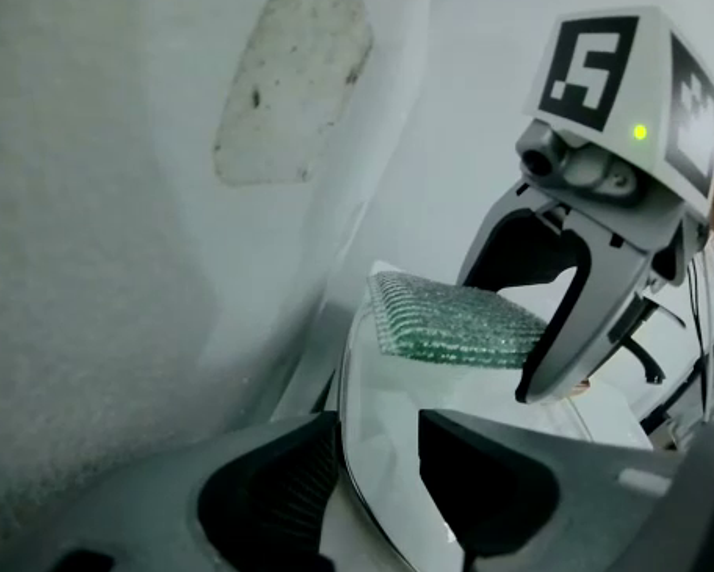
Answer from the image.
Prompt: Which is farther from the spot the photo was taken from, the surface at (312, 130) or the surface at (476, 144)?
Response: Farther: the surface at (476, 144)

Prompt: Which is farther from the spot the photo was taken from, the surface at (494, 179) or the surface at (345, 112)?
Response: Farther: the surface at (494, 179)

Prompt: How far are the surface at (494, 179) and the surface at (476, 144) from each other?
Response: 5.0 cm

